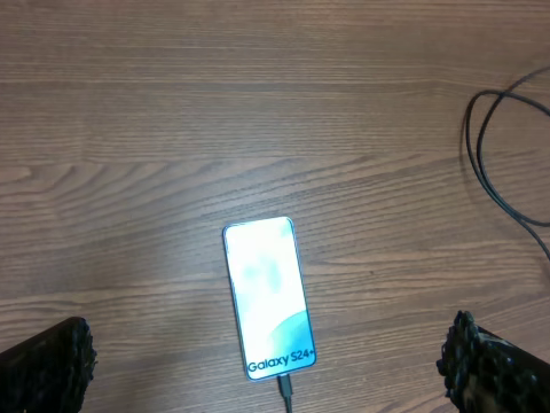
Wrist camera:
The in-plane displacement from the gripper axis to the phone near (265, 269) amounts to 1 cm to the left and 16 cm down.
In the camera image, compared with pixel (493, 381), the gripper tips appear higher.
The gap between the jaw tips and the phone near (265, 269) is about 30 cm.
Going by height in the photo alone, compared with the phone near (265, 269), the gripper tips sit lower.
